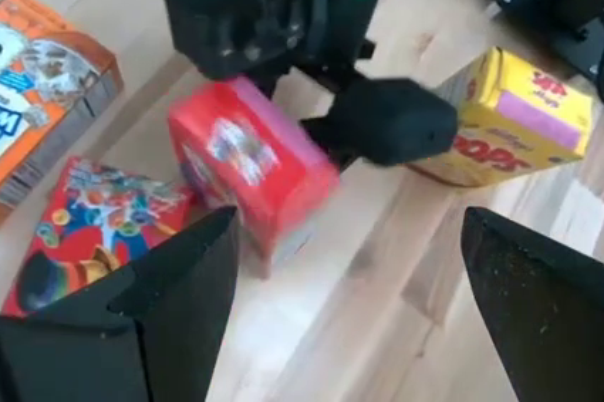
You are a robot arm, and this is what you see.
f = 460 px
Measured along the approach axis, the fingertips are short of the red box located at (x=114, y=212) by 13cm.
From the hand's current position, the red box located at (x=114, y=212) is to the left.
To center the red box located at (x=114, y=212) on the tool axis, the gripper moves 12cm to the left and 7cm down.
